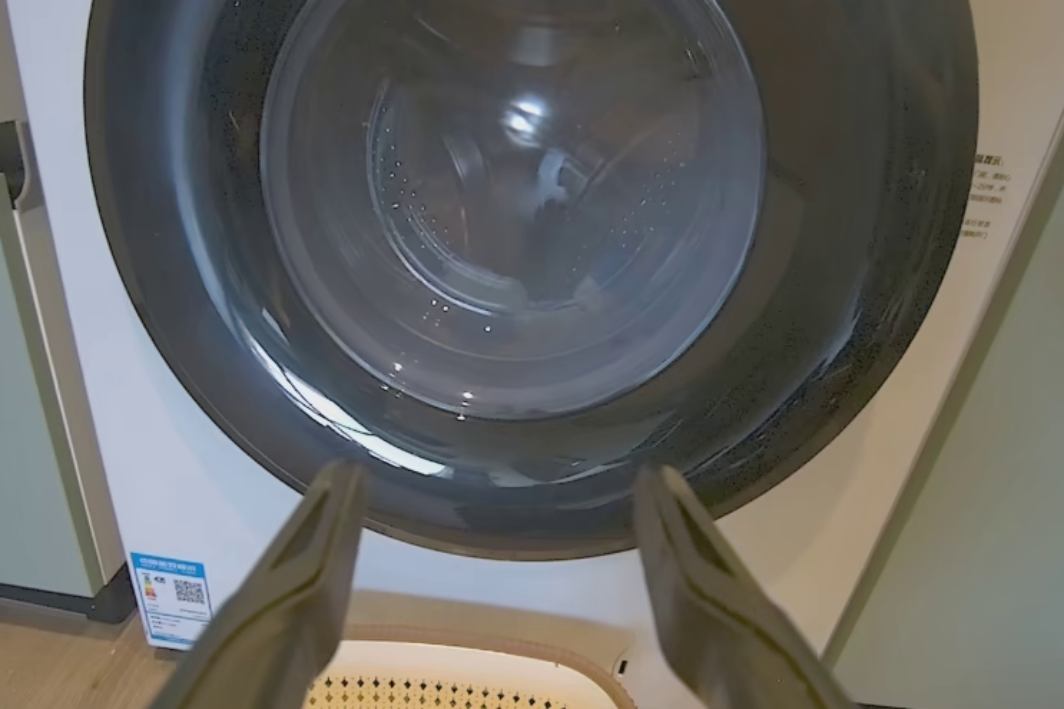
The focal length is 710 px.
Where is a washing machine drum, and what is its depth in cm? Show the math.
Location: (532, 136)
Endpoints: (103, 219), (960, 219)
Size in pixels = 960 - 103 = 857 px
True size ≈ 47.5 cm
Depth = focal length * true size / size in pixels = 710 * 47.5 / 857 = 39.4 cm
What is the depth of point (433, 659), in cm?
55.4
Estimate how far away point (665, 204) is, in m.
0.416
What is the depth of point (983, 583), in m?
0.525
